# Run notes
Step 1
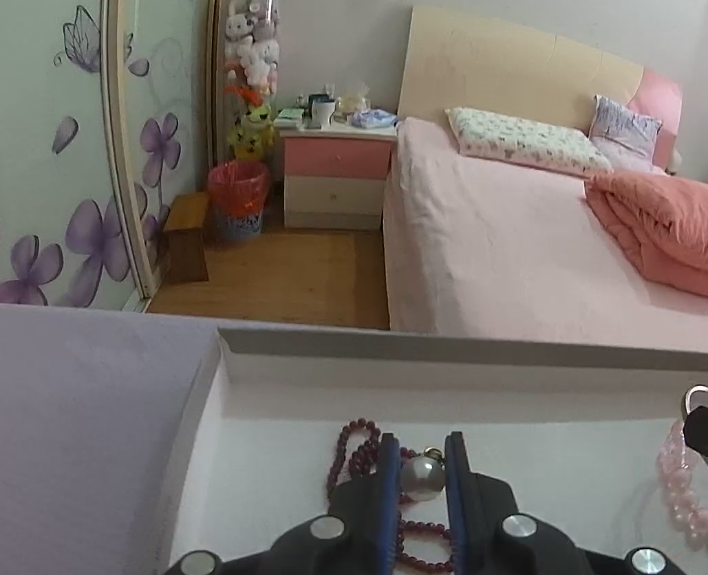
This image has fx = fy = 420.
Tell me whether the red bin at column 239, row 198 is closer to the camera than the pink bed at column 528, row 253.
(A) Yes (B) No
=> B
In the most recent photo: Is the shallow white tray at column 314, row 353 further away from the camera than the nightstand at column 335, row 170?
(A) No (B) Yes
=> A
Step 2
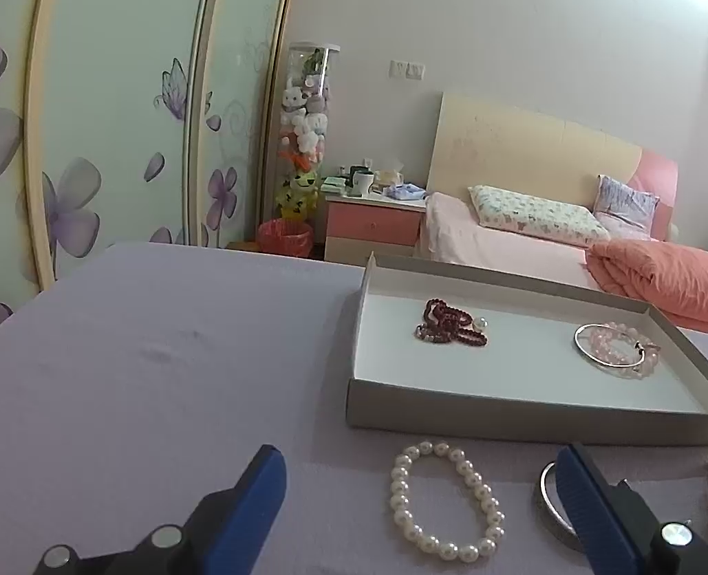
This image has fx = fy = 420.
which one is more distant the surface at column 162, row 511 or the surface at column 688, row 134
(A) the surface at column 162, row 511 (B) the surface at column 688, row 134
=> B
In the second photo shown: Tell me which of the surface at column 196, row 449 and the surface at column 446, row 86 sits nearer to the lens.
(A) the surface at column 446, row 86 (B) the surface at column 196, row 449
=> B
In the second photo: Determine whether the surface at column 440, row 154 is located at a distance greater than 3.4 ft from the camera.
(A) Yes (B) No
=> A
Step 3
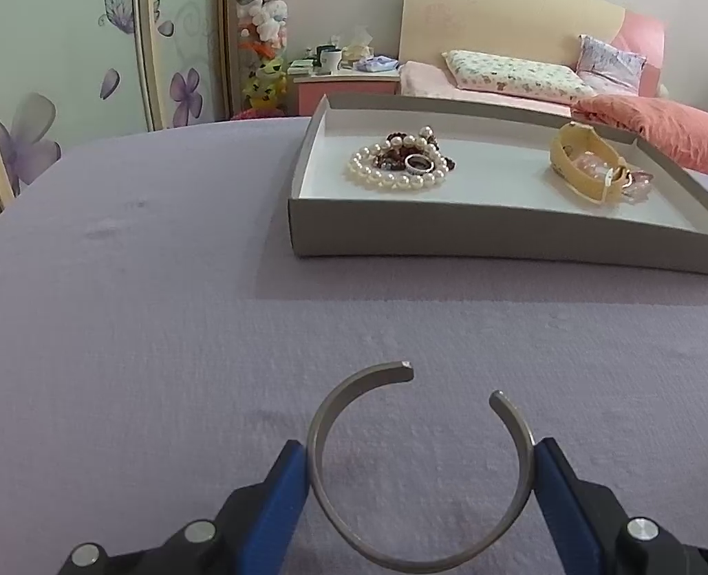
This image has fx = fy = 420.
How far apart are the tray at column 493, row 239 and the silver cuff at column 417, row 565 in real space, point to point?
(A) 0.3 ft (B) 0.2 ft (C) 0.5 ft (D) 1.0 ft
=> C
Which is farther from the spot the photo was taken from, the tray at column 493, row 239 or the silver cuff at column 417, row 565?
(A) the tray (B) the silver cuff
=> A
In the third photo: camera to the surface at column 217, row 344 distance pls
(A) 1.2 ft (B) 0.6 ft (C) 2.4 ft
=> B
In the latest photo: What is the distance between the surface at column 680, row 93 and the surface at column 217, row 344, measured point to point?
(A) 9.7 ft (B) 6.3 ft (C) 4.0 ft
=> A
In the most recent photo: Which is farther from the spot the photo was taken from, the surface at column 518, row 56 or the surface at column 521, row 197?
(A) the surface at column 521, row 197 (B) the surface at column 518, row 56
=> B
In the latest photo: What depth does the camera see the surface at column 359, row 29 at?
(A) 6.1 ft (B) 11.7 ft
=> A
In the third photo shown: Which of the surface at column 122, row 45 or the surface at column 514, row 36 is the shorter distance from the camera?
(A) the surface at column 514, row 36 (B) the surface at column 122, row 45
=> B
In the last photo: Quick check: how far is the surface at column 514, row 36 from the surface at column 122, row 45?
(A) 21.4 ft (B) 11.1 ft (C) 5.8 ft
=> C
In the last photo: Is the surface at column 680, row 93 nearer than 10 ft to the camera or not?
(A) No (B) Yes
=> B
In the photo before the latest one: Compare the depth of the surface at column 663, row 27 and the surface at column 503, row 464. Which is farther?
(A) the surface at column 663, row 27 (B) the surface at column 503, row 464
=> A
